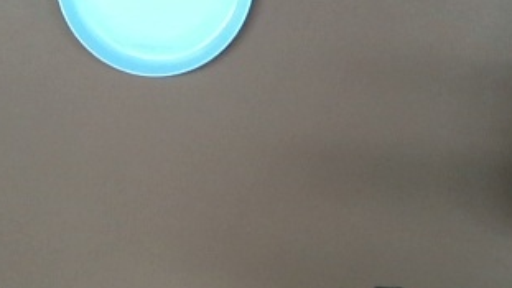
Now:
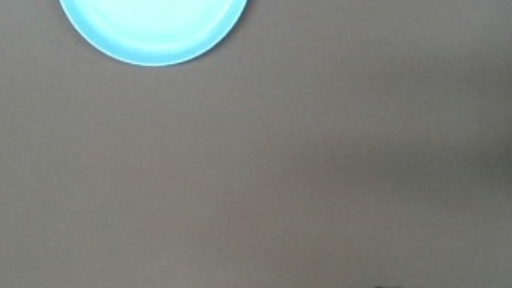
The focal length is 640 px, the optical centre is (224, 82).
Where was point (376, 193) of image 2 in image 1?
[357, 217]
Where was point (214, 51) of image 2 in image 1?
[210, 66]
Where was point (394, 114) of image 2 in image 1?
[381, 142]
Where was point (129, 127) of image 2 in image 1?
[118, 133]
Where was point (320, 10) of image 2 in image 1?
[316, 34]
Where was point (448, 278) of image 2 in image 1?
out of view
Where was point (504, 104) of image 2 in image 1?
[490, 141]
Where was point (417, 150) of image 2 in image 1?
[400, 179]
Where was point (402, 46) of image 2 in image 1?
[394, 76]
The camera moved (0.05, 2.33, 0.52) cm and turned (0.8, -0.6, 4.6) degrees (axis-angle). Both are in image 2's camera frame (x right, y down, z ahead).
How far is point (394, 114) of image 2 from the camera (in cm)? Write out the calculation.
Same point in image 1: (381, 142)
Lens distortion: small
Corrected for the turn = (381, 142) rotated by (-0.8, 0.6, -4.6) degrees = (393, 138)
Disparity in y = 138 - 114 = 24 px
Pixels from centre = 138 - 82 = 56 px
Depth = (focal length * move down - pixels from centre * move ahead) / disparity = (640 * 2.33 - 56 * 0.52) / 24 = (1491.2 - 29.12) / 24 = 1462.08 / 24 = 60.9 cm
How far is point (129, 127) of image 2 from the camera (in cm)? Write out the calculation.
Same point in image 1: (118, 133)
Lens distortion: small
Corrected for the turn = (118, 133) rotated by (-0.8, 0.6, -4.6) degrees = (130, 150)
Disparity in y = 150 - 127 = 23 px
Pixels from centre = 150 - 82 = 68 px
Depth = (focal length * move down - pixels from centre * move ahead) / disparity = (640 * 2.33 - 68 * 0.52) / 23 = (1491.2 - 35.36) / 23 = 1455.84 / 23 = 63.3 cm
